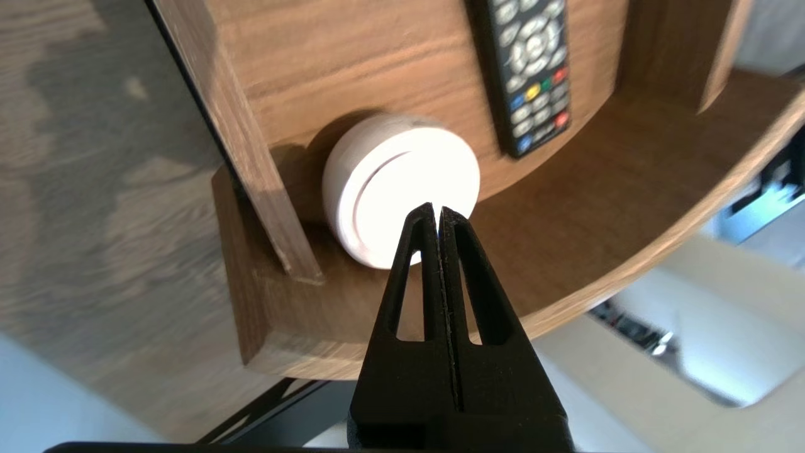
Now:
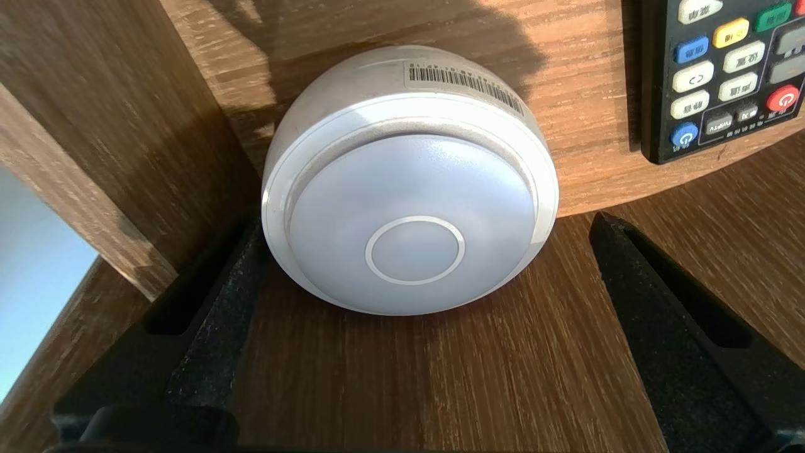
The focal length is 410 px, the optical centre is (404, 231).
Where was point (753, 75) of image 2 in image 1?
[546, 110]
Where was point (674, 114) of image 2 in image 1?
[515, 135]
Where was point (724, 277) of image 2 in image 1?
[562, 213]
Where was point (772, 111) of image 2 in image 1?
[559, 126]
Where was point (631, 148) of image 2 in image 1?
[499, 157]
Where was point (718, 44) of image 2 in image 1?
[528, 97]
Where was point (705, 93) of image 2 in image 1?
[527, 122]
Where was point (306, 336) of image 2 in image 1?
[363, 284]
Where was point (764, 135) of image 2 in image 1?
[560, 140]
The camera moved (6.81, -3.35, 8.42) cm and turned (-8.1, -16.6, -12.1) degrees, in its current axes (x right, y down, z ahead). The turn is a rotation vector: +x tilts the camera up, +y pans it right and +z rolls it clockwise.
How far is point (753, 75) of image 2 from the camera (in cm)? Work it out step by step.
In image 1: (546, 110)
Lens distortion: small
Without the rotation = (546, 110) rotated by (8.1, 16.6, 12.1) degrees = (748, 71)
Disparity in x = 748 - 753 = -5 px, too small to triangulate
Estimated depth ~ 12.6 cm
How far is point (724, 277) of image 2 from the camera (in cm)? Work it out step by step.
In image 1: (562, 213)
Lens distortion: small
Without the rotation = (562, 213) rotated by (8.1, 16.6, 12.1) degrees = (730, 200)
Disparity in y = 200 - 277 = -77 px
Pixels from centre = 200 - 231 = -31 px
Depth = (focal length * move down - pixels from centre * move ahead) / disparity = (410 * (-3.35) - (-31) * 8.42) / (-77) = (-1373.5 - (-261.02)) / (-77) = -1112.48 / (-77) = 14.4 cm
